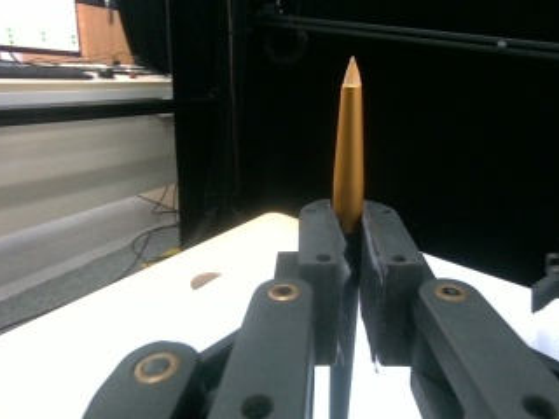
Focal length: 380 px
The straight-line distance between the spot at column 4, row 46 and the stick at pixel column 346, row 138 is 174.5cm.
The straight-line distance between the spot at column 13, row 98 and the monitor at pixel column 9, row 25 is 42.8cm.
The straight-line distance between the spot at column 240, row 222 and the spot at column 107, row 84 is 72.3cm.
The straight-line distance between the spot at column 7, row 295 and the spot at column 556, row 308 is 170.6cm.
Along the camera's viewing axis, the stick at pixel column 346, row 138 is 9.4cm out.
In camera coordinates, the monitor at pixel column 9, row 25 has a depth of 140.4cm.
